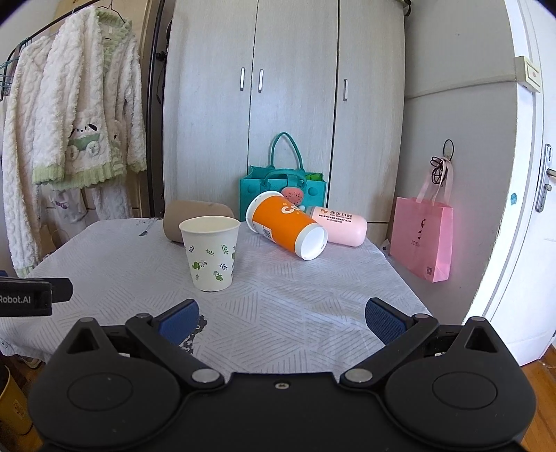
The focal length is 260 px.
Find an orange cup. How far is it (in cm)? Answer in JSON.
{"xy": [286, 225], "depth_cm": 40.6}
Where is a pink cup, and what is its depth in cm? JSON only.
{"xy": [342, 228], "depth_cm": 44.6}
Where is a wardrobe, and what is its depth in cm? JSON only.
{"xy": [284, 104], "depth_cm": 92.9}
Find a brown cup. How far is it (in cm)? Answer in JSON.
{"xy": [196, 209], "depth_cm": 39.1}
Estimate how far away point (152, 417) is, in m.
0.040
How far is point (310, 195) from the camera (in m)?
0.875
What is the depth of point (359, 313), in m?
0.287
